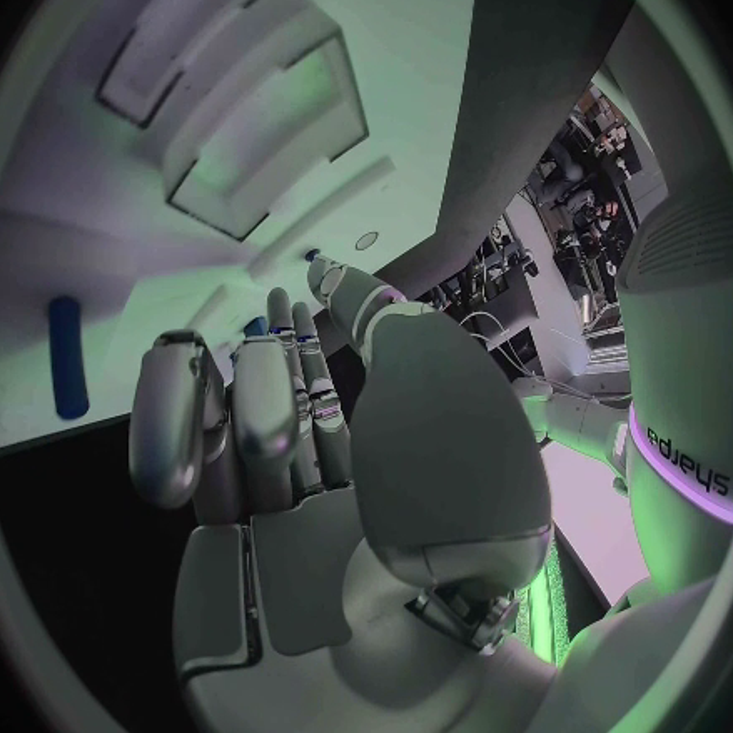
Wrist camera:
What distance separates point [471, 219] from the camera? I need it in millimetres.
289mm

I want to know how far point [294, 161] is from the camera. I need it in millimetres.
66mm

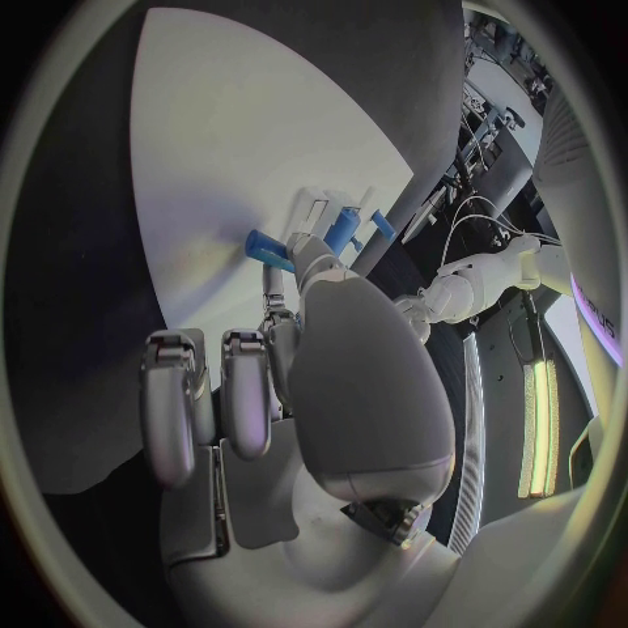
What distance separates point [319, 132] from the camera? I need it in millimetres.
92mm

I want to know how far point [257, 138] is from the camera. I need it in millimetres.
71mm

